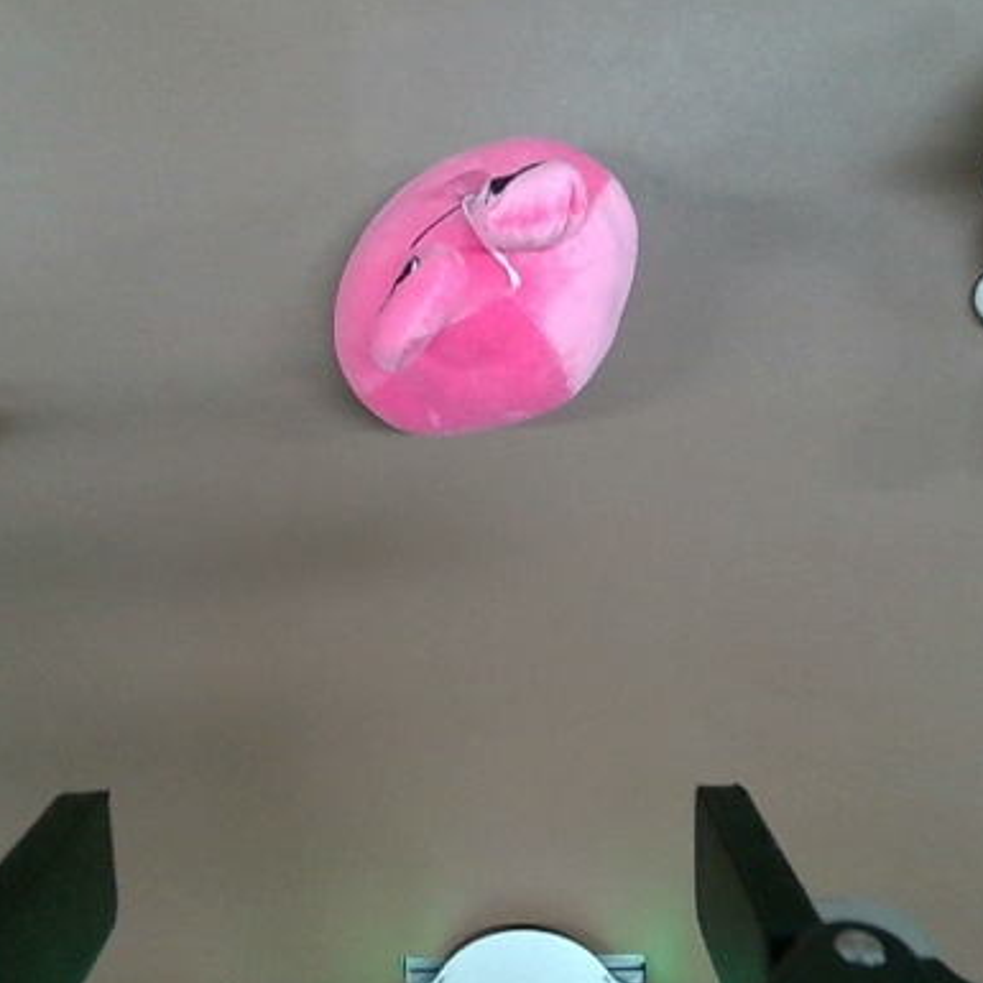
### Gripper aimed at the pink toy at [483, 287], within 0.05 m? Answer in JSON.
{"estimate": false}

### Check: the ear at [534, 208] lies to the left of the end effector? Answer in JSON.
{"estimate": false}

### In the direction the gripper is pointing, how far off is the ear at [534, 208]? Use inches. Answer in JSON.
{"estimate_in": 11.9}

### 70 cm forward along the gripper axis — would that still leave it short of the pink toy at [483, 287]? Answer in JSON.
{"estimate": false}

